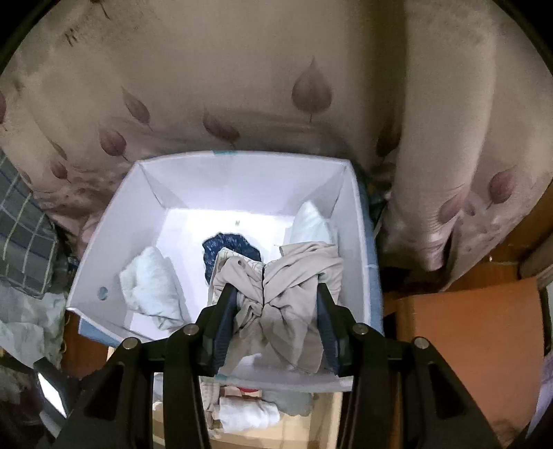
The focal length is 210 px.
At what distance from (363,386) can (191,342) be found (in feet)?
0.214

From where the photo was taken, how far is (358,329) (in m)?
0.079

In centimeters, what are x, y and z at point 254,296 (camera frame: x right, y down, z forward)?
(-1.1, 3.4, 11.4)

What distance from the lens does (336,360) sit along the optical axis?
70mm

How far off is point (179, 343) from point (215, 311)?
2.6cm

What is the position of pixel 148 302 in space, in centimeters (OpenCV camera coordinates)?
(-18.0, 9.7, 25.5)

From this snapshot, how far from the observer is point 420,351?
0.061m

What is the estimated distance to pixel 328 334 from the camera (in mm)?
88

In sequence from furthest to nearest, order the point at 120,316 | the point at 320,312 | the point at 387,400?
the point at 120,316
the point at 320,312
the point at 387,400

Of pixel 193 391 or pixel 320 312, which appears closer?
pixel 193 391

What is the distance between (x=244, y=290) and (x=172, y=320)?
201 millimetres

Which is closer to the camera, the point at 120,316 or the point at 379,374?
the point at 379,374

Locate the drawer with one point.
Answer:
(311, 428)

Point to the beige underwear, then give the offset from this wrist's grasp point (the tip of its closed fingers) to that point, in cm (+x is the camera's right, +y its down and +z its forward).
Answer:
[280, 287], offset (0.2, -0.7, -1.1)

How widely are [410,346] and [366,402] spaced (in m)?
0.037

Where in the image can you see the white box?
[104, 269]

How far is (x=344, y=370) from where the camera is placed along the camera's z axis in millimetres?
67

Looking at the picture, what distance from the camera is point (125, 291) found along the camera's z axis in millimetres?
263

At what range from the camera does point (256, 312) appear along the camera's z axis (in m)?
0.113

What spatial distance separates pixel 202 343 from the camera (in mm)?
76
